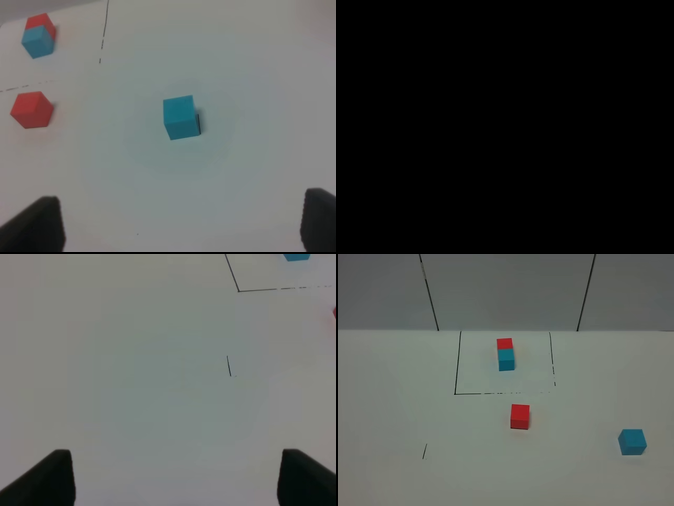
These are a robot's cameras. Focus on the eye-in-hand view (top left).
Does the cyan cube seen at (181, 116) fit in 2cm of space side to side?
No.
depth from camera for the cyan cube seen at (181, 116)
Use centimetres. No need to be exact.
36cm.
